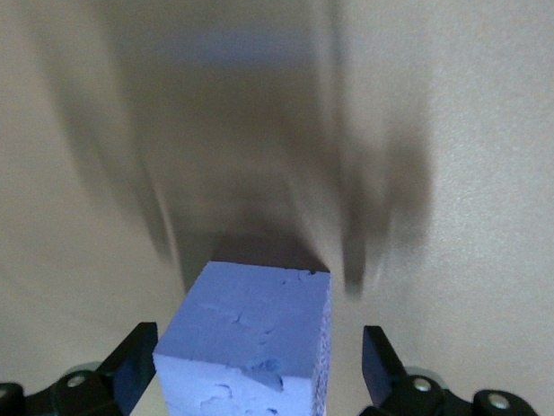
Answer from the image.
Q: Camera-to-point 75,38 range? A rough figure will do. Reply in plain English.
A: Point 75,38 appears at a camera distance of 0.14m.
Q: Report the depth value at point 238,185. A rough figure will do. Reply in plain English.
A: The photo places point 238,185 at a depth of 0.15m.
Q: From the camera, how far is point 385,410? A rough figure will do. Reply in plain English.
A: The estimated depth of point 385,410 from the camera is 0.09m.
